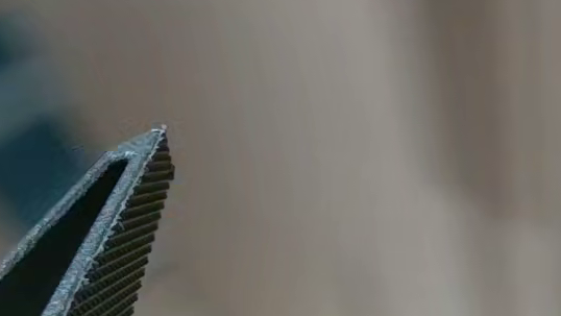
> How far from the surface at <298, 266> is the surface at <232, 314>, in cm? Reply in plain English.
Taking depth into account, the surface at <232, 314> and the surface at <298, 266> are 48.5 centimetres apart.
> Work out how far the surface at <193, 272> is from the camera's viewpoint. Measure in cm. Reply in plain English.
The surface at <193, 272> is at a depth of 120.4 centimetres.
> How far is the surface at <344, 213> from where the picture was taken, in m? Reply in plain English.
The depth of the surface at <344, 213> is 0.559 metres.
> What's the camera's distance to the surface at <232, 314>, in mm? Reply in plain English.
The surface at <232, 314> is at a depth of 1183 millimetres.
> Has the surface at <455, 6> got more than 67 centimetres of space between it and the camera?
no
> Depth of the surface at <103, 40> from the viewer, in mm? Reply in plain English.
The surface at <103, 40> appears at a camera distance of 762 millimetres.
